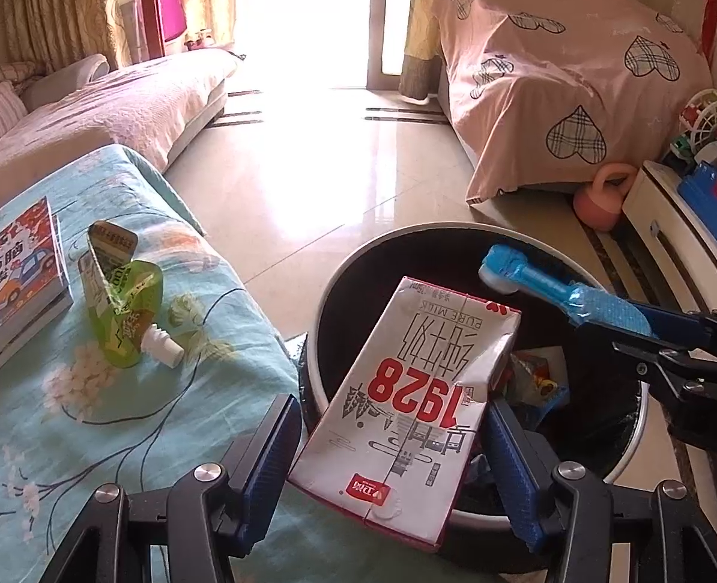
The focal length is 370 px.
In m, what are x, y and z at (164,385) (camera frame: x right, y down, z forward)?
(-0.118, 0.055, 0.199)

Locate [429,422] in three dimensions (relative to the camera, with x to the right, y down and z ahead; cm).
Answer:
(1.9, 3.6, 9.7)

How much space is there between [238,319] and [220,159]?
1.31m

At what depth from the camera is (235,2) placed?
224.4cm

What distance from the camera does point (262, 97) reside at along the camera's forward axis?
70.41 inches

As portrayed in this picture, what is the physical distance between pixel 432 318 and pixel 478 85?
1147mm

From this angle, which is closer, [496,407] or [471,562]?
[496,407]

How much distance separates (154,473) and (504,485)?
0.18m

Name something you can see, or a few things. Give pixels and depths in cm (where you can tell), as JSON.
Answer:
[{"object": "bin", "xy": [359, 277], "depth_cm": 22.6}, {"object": "book", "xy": [5, 284]}, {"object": "bedspread", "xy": [24, 463]}, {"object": "milk carton", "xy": [414, 404], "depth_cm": 10.1}, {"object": "green pouch", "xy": [125, 307], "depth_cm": 20.2}]

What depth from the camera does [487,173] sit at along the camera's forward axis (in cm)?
97.6

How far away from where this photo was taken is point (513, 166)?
947 mm

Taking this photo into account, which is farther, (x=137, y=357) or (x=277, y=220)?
(x=277, y=220)

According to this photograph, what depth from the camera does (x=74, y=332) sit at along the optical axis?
0.728 feet

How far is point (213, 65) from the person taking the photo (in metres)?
1.35

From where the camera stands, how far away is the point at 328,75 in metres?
2.04

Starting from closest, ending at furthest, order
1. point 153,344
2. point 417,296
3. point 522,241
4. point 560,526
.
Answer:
point 560,526, point 417,296, point 153,344, point 522,241

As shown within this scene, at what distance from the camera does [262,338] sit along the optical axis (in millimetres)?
235

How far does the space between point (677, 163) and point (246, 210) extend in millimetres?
1406
